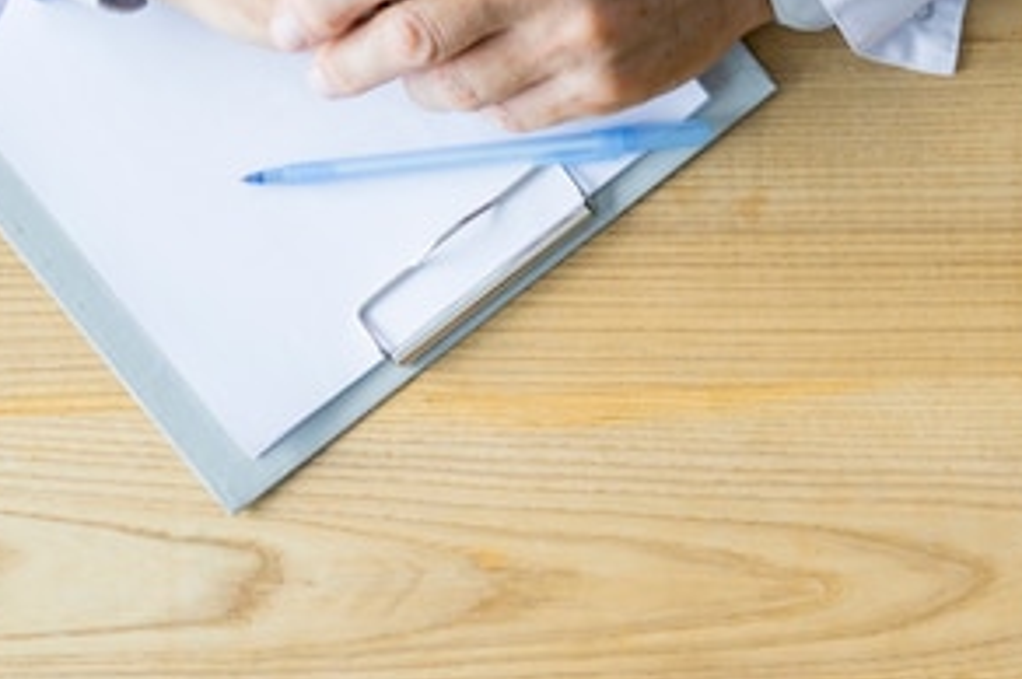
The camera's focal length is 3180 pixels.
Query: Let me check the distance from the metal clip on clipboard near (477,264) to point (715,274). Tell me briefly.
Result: 7.5 centimetres
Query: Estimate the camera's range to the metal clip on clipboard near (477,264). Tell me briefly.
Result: Around 98.5 centimetres.
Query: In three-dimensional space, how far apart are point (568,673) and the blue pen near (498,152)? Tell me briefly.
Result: Straight line: 16.5 centimetres.
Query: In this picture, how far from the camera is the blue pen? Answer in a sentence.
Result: The depth is 98.2 centimetres.
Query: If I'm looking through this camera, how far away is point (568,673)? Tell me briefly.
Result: Close to 99.9 centimetres.
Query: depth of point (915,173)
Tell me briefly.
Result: Estimated at 100.4 centimetres.
